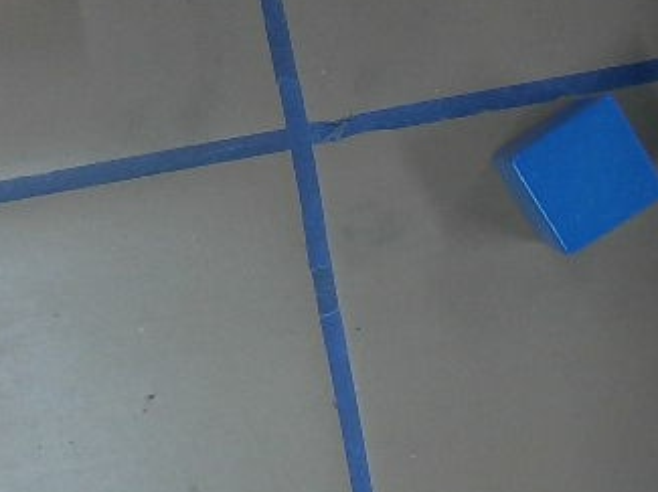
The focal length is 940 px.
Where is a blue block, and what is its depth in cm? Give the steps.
Location: (578, 173)
Edges: (523, 209), (639, 139)
Apparent size = √((639 − 523)² + (209 − 139)²) = 135 px
Actual size ≈ 5.4 cm
Depth = focal length × actual size / apparent size = 940 × 5.4 / 135 = 37.6 cm
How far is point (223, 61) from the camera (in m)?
0.428
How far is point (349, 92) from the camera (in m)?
0.431
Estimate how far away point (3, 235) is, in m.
0.444
